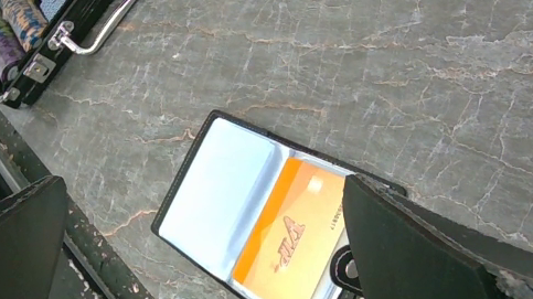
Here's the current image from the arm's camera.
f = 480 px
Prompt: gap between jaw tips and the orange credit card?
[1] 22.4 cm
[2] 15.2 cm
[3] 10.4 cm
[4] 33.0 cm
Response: 2

